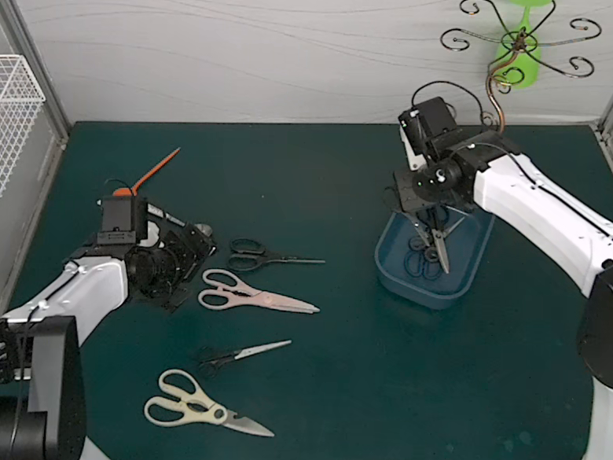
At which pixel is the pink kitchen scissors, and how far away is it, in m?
(222, 290), 0.984 m
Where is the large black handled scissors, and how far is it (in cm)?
(247, 255), 103.0 cm
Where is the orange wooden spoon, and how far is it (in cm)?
(158, 167), 115.9 cm
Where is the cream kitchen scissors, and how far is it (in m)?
(185, 400), 0.862 m
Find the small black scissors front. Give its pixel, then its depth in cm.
(211, 361), 90.5 cm
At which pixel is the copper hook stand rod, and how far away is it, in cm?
(510, 66), 95.3 cm
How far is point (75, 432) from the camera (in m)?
0.48
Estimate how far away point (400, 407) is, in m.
0.87
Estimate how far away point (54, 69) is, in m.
1.15
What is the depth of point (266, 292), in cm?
97.8
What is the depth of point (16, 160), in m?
0.75
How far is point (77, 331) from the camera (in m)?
0.50
